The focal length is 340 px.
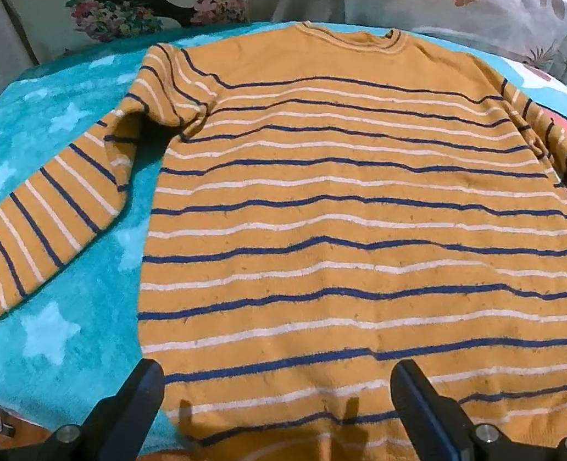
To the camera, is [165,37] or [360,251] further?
[165,37]

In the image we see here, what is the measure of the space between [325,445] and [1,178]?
1.349 ft

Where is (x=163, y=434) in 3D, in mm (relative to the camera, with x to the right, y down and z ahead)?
(-77, 128, 176)

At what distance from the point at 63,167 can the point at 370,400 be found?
12.78 inches

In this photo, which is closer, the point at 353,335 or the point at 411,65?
the point at 353,335

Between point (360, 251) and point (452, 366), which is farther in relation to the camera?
point (360, 251)

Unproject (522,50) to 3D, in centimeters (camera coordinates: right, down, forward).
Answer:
(40.0, -32.2, 40.6)

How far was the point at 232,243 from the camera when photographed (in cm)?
22.4

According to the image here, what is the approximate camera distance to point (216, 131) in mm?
289

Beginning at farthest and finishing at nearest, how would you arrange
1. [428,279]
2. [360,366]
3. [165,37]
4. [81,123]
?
[165,37] > [81,123] > [428,279] > [360,366]

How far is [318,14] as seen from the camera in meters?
0.469

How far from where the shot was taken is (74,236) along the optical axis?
234 millimetres

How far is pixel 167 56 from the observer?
1.038 ft

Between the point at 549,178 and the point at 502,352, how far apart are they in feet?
0.776

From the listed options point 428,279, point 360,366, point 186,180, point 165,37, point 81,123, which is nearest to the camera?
point 360,366

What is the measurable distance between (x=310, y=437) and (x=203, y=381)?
0.231 feet

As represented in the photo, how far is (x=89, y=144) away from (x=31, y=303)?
0.163 metres

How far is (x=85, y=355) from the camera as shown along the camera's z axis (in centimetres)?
19.0

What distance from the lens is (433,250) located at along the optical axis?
0.214m

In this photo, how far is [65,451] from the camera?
0.181ft

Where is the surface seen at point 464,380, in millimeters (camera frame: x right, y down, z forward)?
(111, 87, 168)

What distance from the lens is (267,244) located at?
8.69 inches

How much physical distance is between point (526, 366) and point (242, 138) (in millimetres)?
280
